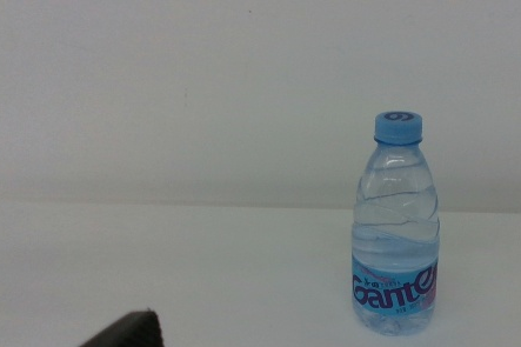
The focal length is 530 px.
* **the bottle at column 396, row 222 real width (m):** 0.059
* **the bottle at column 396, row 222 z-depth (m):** 0.348
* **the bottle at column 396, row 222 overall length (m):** 0.161
